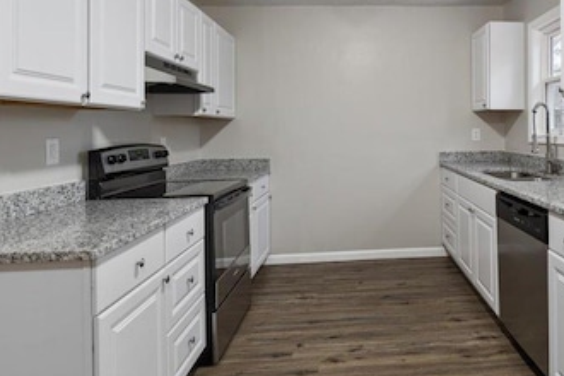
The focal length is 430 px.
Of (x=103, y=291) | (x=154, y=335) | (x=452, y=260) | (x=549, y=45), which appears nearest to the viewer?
(x=103, y=291)

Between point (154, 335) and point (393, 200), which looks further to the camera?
point (393, 200)

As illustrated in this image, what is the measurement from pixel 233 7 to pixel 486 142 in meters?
2.82

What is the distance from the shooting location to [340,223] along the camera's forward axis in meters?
4.22

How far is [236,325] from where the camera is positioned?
292 cm

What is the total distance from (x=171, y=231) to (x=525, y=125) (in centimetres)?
300

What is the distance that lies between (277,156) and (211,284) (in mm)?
1940

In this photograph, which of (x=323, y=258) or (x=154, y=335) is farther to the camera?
(x=323, y=258)

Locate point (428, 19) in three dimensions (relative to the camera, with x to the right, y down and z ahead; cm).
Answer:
(145, -167, 388)

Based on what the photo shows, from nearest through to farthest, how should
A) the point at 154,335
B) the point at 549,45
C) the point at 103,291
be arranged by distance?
the point at 103,291
the point at 154,335
the point at 549,45

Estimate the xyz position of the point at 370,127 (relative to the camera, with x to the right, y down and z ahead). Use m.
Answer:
(0.89, -0.60, 4.09)

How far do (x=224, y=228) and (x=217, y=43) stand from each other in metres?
1.75

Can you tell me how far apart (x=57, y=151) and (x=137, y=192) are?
530 mm

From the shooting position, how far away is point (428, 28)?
3881mm

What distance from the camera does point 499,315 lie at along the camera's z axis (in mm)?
2455

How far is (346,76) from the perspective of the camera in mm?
4070

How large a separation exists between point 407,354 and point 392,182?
2.00m

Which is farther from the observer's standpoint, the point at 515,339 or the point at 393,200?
the point at 393,200

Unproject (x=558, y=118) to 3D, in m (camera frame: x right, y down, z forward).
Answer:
(2.19, -0.54, 2.96)

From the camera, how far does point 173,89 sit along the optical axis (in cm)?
302

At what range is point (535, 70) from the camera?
3.17m

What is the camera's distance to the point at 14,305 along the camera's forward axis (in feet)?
5.16

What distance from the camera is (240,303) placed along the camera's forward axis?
2.99 meters
